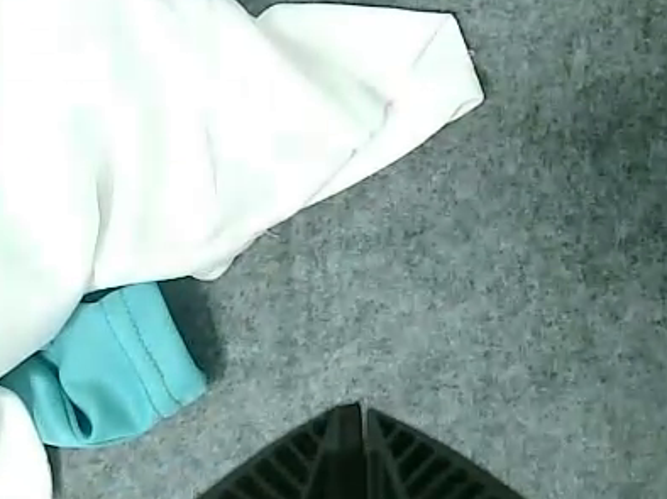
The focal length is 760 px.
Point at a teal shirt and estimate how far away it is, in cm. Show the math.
Pixel: (117, 371)
Edges: (69, 321), (141, 434)
Size in the image = √((141 - 69)² + (434 - 321)²) = 134 px
Actual size ≈ 4.2 cm
Distance = focal length · actual size / size in the image = 760 · 4.2 / 134 = 23.8 cm
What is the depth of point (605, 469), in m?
0.248
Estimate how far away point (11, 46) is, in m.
0.222
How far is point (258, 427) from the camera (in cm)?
25.6
